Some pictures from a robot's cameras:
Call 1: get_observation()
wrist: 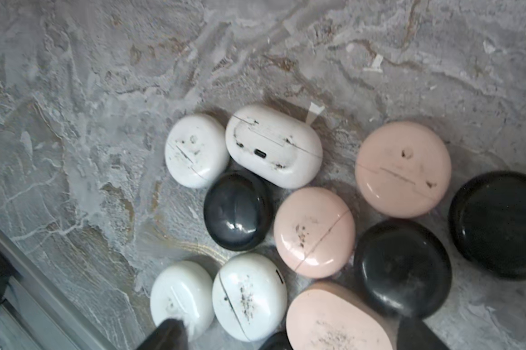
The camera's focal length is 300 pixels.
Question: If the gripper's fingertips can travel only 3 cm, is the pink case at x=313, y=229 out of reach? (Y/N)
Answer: Y.

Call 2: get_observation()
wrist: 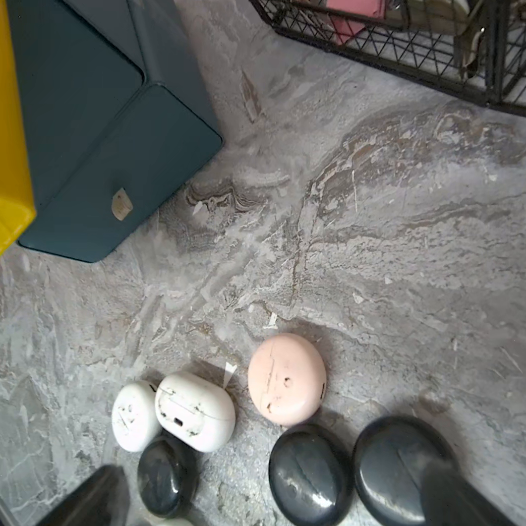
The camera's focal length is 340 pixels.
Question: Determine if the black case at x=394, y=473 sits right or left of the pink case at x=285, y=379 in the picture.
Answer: right

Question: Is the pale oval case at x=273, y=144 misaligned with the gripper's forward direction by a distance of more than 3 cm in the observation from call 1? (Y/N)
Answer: N.

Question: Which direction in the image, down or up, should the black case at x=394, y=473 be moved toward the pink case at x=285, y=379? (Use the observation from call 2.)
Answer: up

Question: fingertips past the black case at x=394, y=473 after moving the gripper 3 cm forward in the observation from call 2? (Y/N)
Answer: N.

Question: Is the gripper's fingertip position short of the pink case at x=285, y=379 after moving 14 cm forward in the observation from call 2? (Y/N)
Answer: N.

